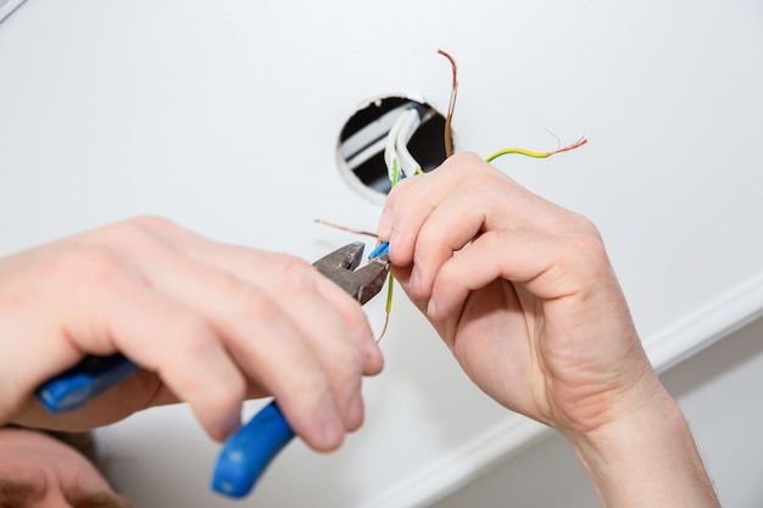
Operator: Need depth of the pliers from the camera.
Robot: 0.379 m.
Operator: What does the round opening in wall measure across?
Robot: 0.071 m.
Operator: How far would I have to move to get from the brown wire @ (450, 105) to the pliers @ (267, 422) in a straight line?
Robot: 0.257 m.
